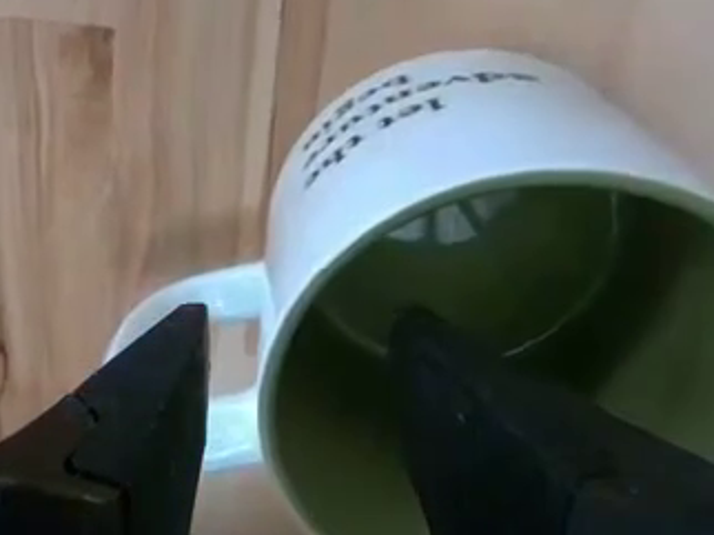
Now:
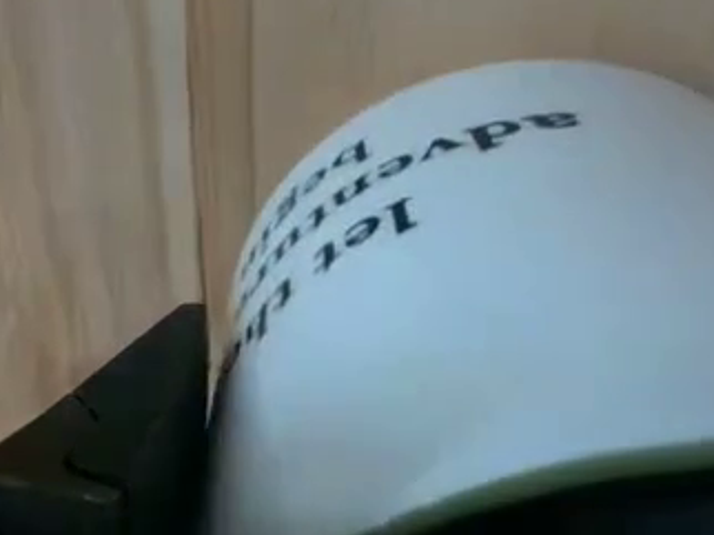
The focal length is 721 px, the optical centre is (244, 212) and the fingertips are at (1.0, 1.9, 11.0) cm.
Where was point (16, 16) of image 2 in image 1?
out of view
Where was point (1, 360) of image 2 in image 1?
[91, 224]
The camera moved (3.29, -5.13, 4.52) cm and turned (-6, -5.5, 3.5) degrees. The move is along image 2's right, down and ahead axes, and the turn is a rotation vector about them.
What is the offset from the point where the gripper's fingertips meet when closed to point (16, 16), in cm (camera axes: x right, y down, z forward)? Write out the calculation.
In image 1: out of view, so can't triangulate
Depth ≈ 12.8 cm
Right of the camera = (x - centre x) · depth / focal length = (16 - 244) · 12.8 / 721 = -4.0 cm
Down from the camera = (y - centre y) · depth / focal length = (16 - 212) · 12.8 / 721 = -3.5 cm
From the fingertips = (right, down, depth) - fingertips = (-4.0, -3.5, 12.8) - (1.0, 1.9, 11.0) = (-5.0, -5.4, 1.8) cm
Would the fingertips close on that exact spot? no
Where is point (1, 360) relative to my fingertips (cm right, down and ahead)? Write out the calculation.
In image 1: (91, 224)
Lens distortion: small
Without the rotation = (91, 224) rotated by (6, 5.5, -3.5) degrees = (160, 156)
Parallax in y = 156 - 360 = -204 px
Pixels from centre = 156 - 212 = -56 px
Depth = (focal length · move down - pixels from centre · move ahead) / parallax = (721 · (-5.13) - (-56) · 4.52) / (-204) = (-3698.73 - (-253.12)) / (-204) = -3445.61 / (-204) = 16.9 cm
Right of the camera = (x - centre x) · depth / focal length = (1 - 244) · 16.9 / 721 = -5.7 cm
Down from the camera = (y - centre y) · depth / focal length = (360 - 212) · 16.9 / 721 = 3.5 cm
From the fingertips = (right, down, depth) - fingertips = (-5.7, 3.5, 16.9) - (1.0, 1.9, 11.0) = (-6.7, 1.6, 5.9) cm
Would the fingertips close on that exact spot? no
